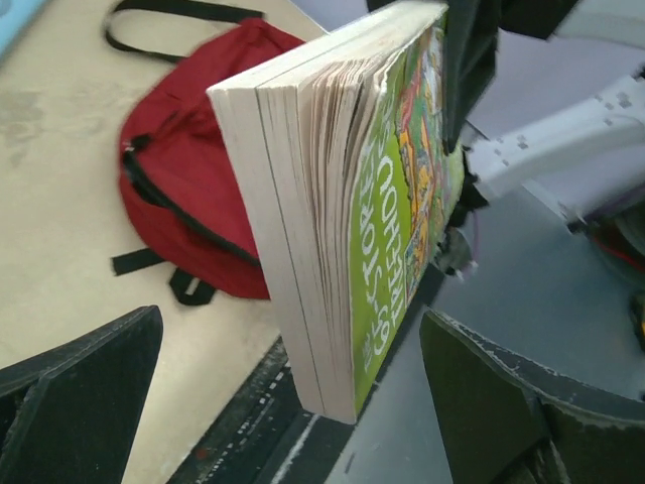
[INFO] larger camera distance the spot at pixel column 459, row 292 or the spot at pixel column 203, row 223: the spot at pixel column 459, row 292
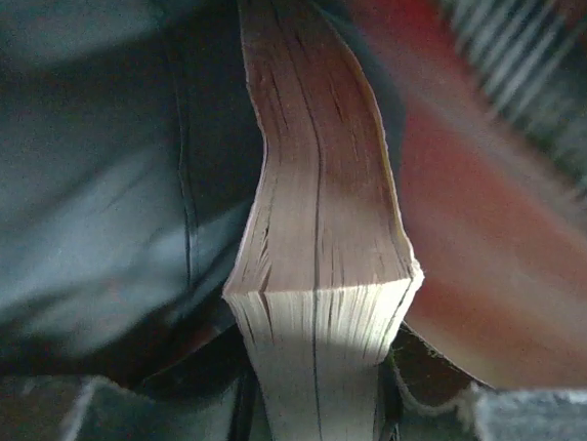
[INFO] larger camera distance the spot at pixel column 441, row 433 or the spot at pixel column 354, row 379: the spot at pixel column 354, row 379
